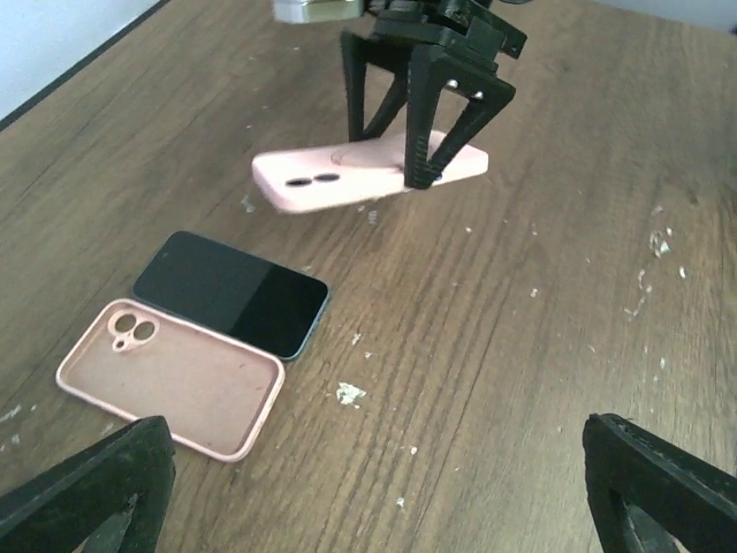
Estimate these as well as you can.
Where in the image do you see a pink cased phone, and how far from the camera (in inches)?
<346, 181>, 10.5 inches
